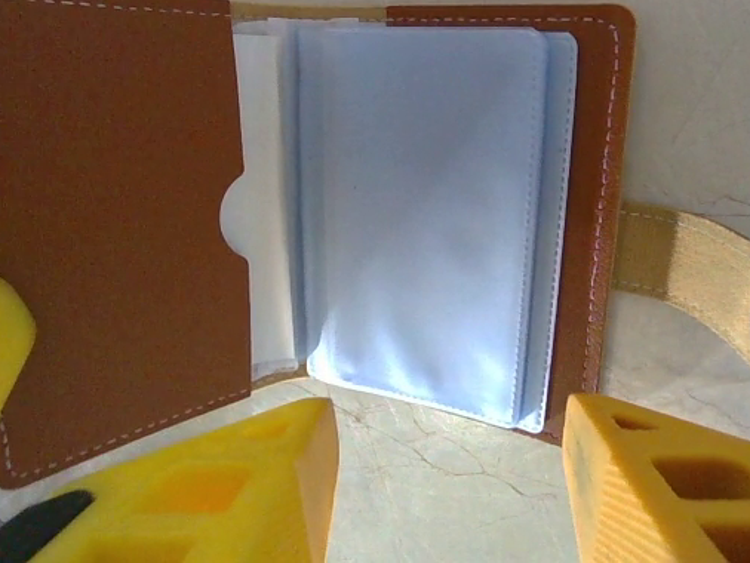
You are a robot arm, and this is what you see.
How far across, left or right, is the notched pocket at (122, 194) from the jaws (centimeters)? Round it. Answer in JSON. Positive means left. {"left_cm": 7}
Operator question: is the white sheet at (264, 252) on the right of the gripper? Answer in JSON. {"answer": false}
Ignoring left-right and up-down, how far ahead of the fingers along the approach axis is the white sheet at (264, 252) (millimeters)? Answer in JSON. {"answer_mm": 68}
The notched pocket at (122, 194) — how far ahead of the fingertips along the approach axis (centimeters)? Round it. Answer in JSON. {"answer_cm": 5}
